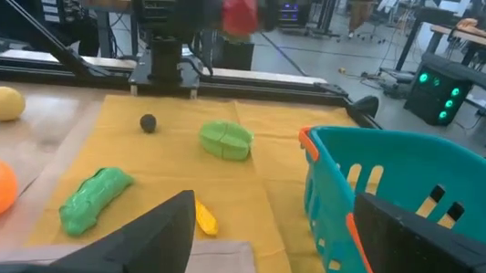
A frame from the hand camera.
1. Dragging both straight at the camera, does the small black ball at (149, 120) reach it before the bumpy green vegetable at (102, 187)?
no
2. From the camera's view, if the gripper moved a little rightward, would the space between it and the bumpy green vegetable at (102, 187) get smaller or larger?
larger
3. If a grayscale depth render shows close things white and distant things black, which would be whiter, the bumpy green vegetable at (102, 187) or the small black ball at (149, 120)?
the bumpy green vegetable
